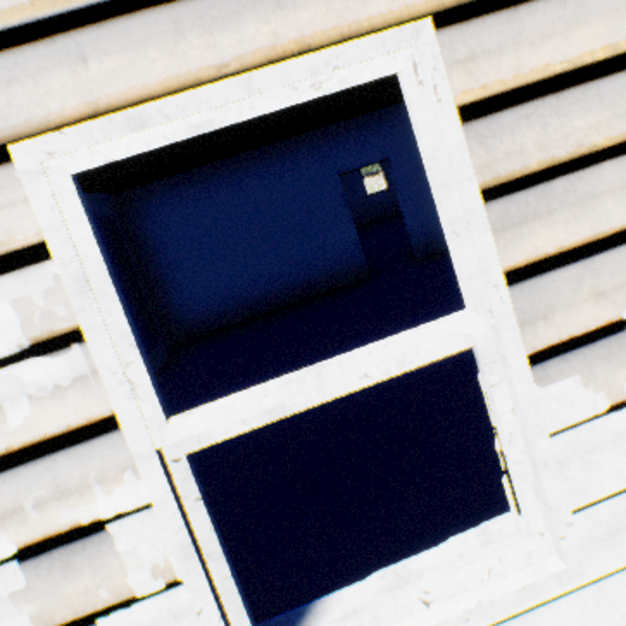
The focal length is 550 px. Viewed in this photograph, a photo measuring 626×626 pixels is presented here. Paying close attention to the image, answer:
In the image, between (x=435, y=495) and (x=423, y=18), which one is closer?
(x=423, y=18)

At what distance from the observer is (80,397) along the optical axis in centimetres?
138

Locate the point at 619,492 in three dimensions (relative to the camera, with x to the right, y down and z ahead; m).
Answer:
(0.88, 0.50, 1.62)

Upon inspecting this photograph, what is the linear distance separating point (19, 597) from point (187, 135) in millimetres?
1211

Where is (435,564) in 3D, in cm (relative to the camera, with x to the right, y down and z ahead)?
(39, 79, 184)

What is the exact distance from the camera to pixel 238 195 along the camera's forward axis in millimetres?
11005

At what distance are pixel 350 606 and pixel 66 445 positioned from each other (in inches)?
39.6

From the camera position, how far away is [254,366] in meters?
8.15

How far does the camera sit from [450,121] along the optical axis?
4.39ft

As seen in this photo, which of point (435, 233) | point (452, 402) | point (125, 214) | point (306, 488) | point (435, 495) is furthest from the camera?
point (435, 233)

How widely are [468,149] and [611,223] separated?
46cm

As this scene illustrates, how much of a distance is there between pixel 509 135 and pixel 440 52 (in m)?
0.28

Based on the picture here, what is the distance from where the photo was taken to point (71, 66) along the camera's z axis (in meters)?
1.22

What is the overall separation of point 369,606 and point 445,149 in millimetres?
1308

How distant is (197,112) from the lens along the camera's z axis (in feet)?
4.14

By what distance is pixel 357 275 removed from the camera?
1162cm

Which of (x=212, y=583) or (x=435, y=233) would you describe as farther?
(x=435, y=233)

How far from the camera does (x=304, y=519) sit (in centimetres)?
415

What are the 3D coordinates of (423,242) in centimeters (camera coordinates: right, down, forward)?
(237, -156, 1166)

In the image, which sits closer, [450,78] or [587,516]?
[450,78]

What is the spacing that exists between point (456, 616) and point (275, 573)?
2329mm

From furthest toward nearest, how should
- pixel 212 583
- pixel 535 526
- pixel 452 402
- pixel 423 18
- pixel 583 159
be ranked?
pixel 452 402 > pixel 535 526 > pixel 212 583 > pixel 583 159 > pixel 423 18

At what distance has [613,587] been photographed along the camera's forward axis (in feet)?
5.51
